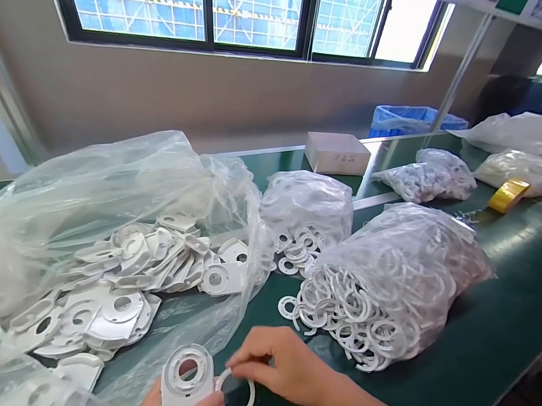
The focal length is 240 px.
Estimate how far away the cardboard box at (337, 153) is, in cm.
97.8
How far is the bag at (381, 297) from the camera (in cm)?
44.5
